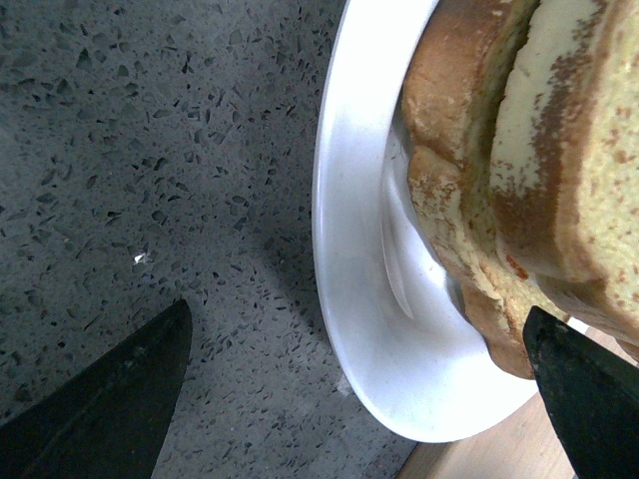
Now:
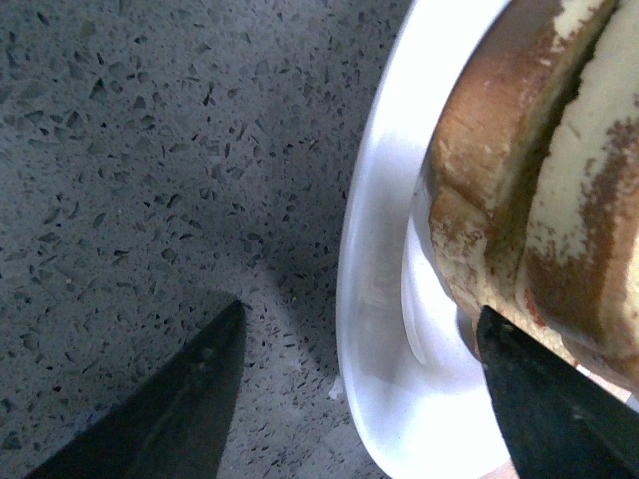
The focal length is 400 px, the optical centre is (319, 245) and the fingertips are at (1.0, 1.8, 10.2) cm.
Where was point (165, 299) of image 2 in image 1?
[158, 259]
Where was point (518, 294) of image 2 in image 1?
[498, 249]
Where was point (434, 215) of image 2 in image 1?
[411, 174]
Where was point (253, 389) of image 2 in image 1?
[248, 351]
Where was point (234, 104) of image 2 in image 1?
[211, 72]
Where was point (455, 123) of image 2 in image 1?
[420, 79]
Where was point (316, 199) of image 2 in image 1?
[296, 163]
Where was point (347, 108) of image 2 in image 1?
[320, 75]
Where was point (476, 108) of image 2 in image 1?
[438, 62]
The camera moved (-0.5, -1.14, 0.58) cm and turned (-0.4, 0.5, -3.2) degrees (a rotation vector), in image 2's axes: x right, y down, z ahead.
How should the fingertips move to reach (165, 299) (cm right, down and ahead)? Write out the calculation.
Same point in image 1: (158, 259)
Lens distortion: small
Without the rotation = (158, 259) rotated by (0.4, -0.5, 3.2) degrees = (153, 247)
Parallax in y = 247 - 299 = -52 px
Pixels from centre = 247 - 245 = 2 px
Depth = (focal length × move down - pixels from centre × move ahead) / parallax = (400 × (-1.14) - 2 × 0.58) / (-52) = (-456 - 1.16) / (-52) = -457.16 / (-52) = 8.8 cm
Right of the camera = (x - centre x) × depth / focal length = (165 - 319) × 8.8 / 400 = -3.4 cm
Down from the camera = (y - centre y) × depth / focal length = (299 - 245) × 8.8 / 400 = 1.2 cm
Offset = (right, down, depth) - fingertips = (-3.4, 1.2, 8.8) - (1.0, 1.8, 10.2) = (-4.4, -0.6, -1.4) cm
Is that point where the fingertips would close? maybe
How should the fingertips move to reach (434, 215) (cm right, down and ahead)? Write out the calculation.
Same point in image 1: (411, 174)
Lens distortion: small
Without the rotation = (411, 174) rotated by (0.4, -0.5, 3.2) degrees = (411, 176)
Parallax in y = 176 - 215 = -39 px
Pixels from centre = 176 - 245 = -69 px
Depth = (focal length × move down - pixels from centre × move ahead) / parallax = (400 × (-1.14) - (-69) × 0.58) / (-39) = (-456 - (-40.02)) / (-39) = -415.98 / (-39) = 10.7 cm
Right of the camera = (x - centre x) × depth / focal length = (434 - 319) × 10.7 / 400 = 3.1 cm
Down from the camera = (y - centre y) × depth / focal length = (215 - 245) × 10.7 / 400 = -0.8 cm
Offset = (right, down, depth) - fingertips = (3.1, -0.8, 10.7) - (1.0, 1.8, 10.2) = (2.1, -2.6, 0.5) cm
Is that point where the fingertips would close? no
